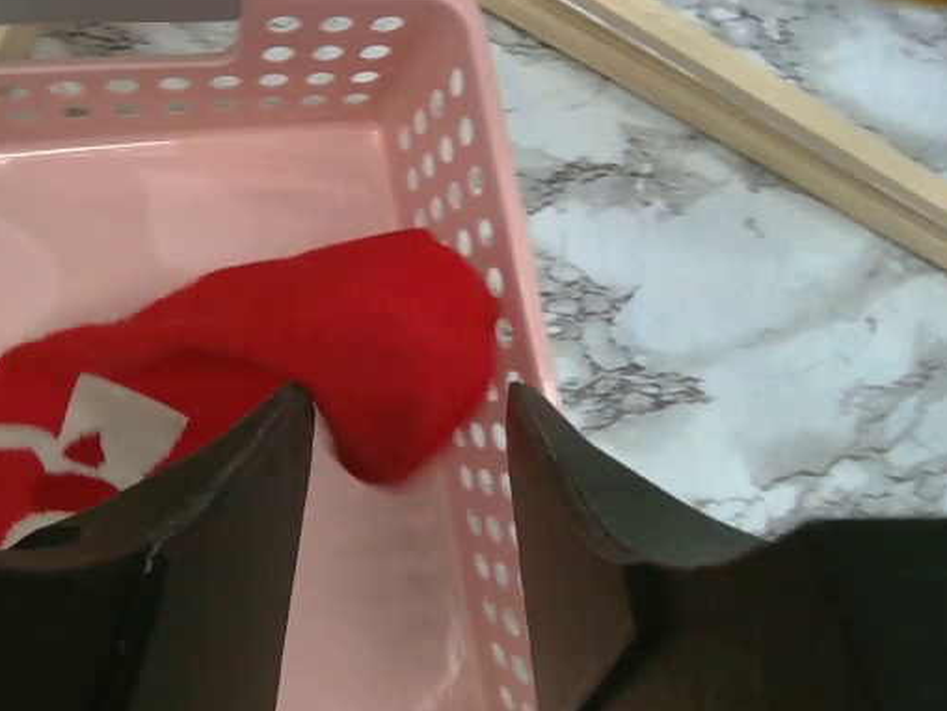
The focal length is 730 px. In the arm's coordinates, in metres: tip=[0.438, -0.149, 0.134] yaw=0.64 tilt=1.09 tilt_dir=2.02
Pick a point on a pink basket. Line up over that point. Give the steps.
Pink basket: pixel (30, 200)
Going straight down, the gripper lands at: (313, 418)
Offset right in the image ≈ -0.094 m
Offset up in the image ≈ 0.069 m
Image right, in the arm's axes = (cos(yaw), sin(yaw)) = (cos(0.64), sin(0.64)) = (0.802, 0.597)
Image up, in the arm's axes = (-sin(yaw), cos(yaw)) = (-0.597, 0.802)
Move = offset right × image right + offset up × image up = -0.094 × (0.802, 0.597) + 0.069 × (-0.597, 0.802) = (-0.117, -0.001) m
New position = tip + move = (0.438, -0.149) + (-0.117, -0.001) = (0.321, -0.150) m
Distance to move = √((-0.117)² + (-0.001)²) = 0.117 m
Lined up already (within 0.02 m)? 0.117 ≥ 0.02, so no
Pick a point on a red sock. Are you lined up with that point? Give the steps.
Red sock: pixel (159, 391)
Going straight down, the gripper lands at: (313, 418)
Offset right in the image ≈ -0.051 m
Offset up in the image ≈ 0.007 m
Image right, in the arm's axes = (cos(yaw), sin(yaw)) = (cos(0.64), sin(0.64)) = (0.802, 0.597)
Image up, in the arm's axes = (-sin(yaw), cos(yaw)) = (-0.597, 0.802)
Move = offset right × image right + offset up × image up = -0.051 × (0.802, 0.597) + 0.007 × (-0.597, 0.802) = (-0.045, -0.025) m
New position = tip + move = (0.438, -0.149) + (-0.045, -0.025) = (0.393, -0.174) m
Distance to move = √((-0.045)² + (-0.025)²) = 0.051 m
Lined up (within 0.02 m)? 0.051 ≥ 0.02, so no
